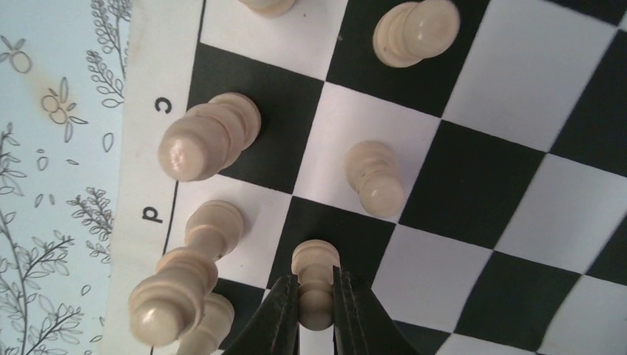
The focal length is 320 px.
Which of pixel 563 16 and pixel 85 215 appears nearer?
pixel 563 16

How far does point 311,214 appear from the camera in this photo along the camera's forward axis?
0.349 feet

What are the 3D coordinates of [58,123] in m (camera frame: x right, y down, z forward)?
(-0.079, -0.017, 0.097)

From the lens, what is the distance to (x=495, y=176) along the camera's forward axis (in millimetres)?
102

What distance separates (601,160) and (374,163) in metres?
0.077

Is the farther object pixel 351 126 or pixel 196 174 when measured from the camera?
pixel 351 126

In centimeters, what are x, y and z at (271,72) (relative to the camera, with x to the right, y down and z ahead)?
(-1.2, -3.1, 9.1)

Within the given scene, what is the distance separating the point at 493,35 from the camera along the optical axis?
88 millimetres

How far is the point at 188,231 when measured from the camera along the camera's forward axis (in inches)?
3.68

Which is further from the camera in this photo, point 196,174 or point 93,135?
point 93,135

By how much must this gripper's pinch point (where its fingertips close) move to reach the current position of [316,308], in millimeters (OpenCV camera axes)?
(-1, -1, -13)

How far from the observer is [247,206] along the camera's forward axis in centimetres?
10.5

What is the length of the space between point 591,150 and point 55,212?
0.582 feet

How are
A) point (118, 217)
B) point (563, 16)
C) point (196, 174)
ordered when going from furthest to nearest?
point (118, 217), point (563, 16), point (196, 174)

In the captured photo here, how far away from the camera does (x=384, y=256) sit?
0.112 metres

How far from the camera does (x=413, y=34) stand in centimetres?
6.5

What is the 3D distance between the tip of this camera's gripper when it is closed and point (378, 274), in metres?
0.028

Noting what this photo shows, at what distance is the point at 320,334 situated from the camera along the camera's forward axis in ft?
0.406

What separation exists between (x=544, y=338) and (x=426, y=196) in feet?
0.270

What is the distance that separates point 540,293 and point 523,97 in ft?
0.247

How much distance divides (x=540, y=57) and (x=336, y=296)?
88 mm

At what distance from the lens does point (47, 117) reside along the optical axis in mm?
96

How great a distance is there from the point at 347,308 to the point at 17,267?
12.4cm

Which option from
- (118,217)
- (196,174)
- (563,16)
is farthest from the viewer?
(118,217)

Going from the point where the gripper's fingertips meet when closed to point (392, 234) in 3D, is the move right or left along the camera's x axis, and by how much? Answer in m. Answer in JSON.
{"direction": "right", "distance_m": 0.025}

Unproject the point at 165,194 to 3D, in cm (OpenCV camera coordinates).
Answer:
(-4.9, 0.5, 10.4)

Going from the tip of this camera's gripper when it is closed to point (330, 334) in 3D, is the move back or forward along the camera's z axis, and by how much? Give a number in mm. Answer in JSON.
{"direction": "forward", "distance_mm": 29}
